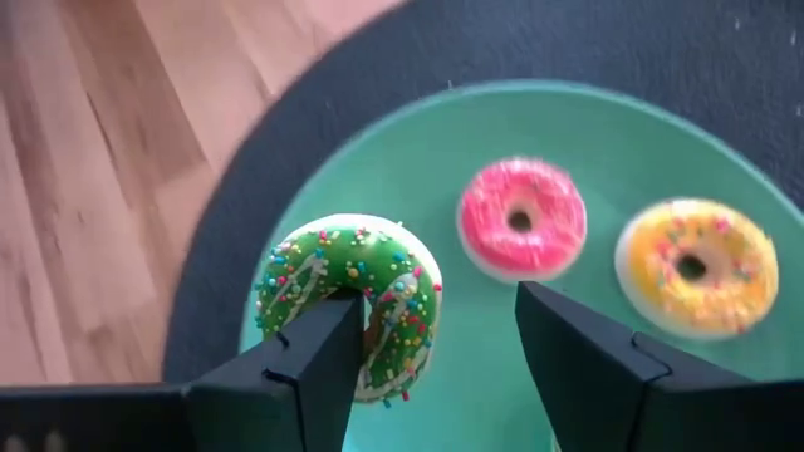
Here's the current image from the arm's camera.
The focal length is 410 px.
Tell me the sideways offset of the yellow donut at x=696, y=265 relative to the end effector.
Right: 98 mm
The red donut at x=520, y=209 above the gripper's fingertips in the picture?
Yes
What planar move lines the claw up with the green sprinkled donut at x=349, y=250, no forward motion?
Left: 25 mm, then up: 16 mm
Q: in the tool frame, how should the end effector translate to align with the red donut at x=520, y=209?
Right: 34 mm, then up: 5 mm
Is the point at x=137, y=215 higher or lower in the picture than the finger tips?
Higher
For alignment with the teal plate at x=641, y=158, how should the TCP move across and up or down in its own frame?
Right: 86 mm, then up: 23 mm
